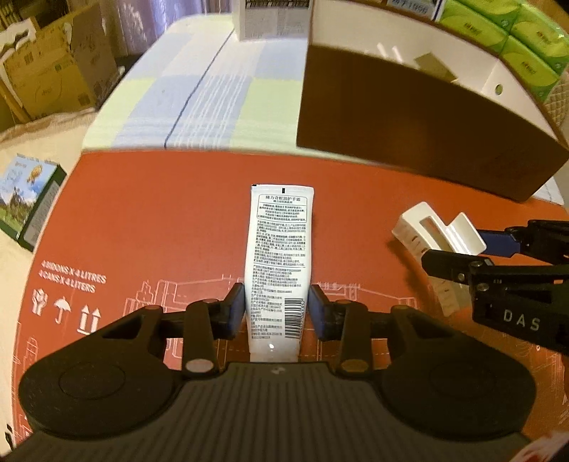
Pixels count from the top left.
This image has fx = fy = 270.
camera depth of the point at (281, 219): 7 inches
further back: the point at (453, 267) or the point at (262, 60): the point at (262, 60)
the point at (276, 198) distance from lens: 7 inches
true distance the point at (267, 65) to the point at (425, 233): 13 inches
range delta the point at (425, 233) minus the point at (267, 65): -7 inches
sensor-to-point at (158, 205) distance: 9 inches
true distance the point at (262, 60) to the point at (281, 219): 12 inches
